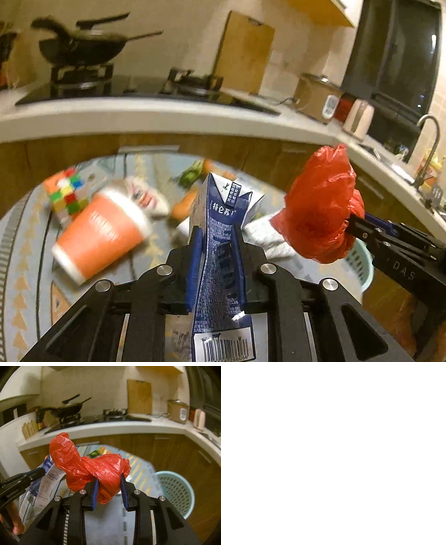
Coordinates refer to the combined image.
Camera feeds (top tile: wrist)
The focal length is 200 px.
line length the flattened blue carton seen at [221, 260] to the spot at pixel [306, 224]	8.4 cm
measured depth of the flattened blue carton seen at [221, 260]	10.7 cm
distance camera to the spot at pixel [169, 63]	82.2 cm
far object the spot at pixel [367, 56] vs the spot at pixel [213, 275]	The spot at pixel [367, 56]
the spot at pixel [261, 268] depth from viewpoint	7.7 cm
